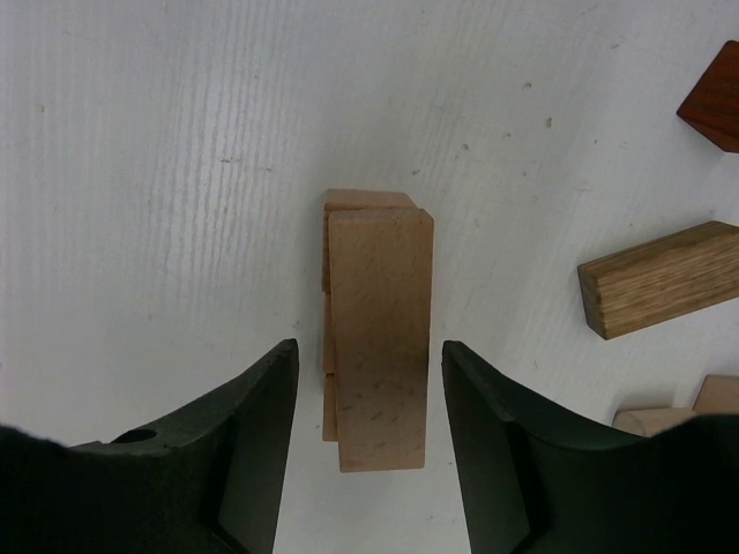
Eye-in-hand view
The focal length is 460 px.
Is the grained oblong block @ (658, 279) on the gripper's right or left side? right
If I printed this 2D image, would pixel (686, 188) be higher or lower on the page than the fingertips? higher
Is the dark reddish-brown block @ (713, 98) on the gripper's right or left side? right
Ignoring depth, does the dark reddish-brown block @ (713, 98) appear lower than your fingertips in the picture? no
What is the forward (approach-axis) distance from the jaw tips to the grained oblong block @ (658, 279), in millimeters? 31
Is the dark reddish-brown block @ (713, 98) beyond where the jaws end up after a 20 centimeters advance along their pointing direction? no
